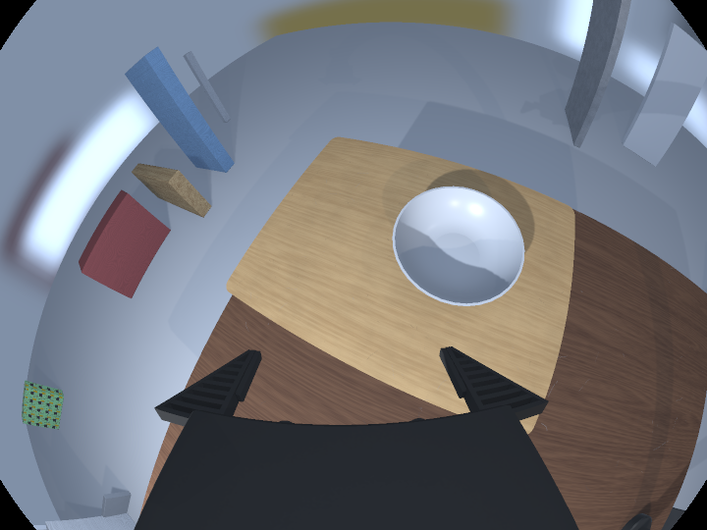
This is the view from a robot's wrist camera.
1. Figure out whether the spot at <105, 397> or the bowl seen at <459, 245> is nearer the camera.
The bowl seen at <459, 245>.
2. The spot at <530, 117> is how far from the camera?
135 cm.
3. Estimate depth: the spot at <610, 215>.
93 cm.
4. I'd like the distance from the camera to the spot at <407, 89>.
168 cm.
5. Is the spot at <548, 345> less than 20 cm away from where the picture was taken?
Nope.
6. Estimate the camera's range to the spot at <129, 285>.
127 cm.
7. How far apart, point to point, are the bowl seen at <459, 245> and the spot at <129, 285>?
191 cm.
